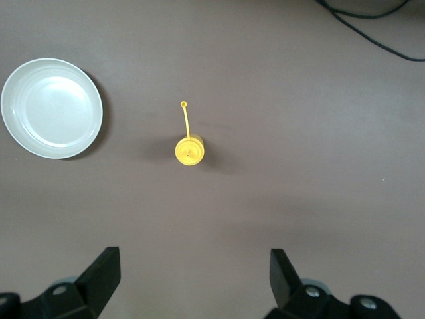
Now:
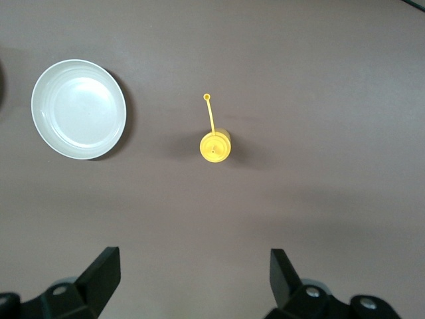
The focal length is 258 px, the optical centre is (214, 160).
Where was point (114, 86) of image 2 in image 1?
[91, 87]
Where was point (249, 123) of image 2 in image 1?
[221, 130]
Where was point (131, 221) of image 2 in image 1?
[103, 222]
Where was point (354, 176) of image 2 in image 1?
[314, 182]
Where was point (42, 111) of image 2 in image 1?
[12, 108]
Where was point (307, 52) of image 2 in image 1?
[276, 68]
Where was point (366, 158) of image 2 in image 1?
[324, 166]
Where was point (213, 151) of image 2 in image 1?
[188, 154]
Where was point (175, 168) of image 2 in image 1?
[149, 170]
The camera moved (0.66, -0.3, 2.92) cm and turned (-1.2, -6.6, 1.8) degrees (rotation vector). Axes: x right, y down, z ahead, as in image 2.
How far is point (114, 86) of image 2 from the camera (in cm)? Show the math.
Same point in image 1: (91, 87)
Lens distortion: small
Corrected for the turn = (91, 87) rotated by (1.2, 6.6, -1.8) degrees = (123, 88)
Disparity in x = 123 − 114 = 9 px, too small to triangulate
Depth ≈ 50.9 cm
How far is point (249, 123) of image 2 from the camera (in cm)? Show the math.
Same point in image 1: (221, 130)
Lens distortion: small
Corrected for the turn = (221, 130) rotated by (1.2, 6.6, -1.8) degrees = (250, 124)
Disparity in x = 250 − 249 = 1 px, too small to triangulate
Depth ≈ 52.1 cm
